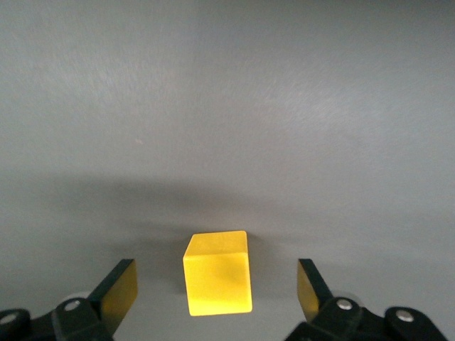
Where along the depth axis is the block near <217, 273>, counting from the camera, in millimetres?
About 206 millimetres from the camera.

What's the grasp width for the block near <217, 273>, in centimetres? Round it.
I'd put it at 5 centimetres.

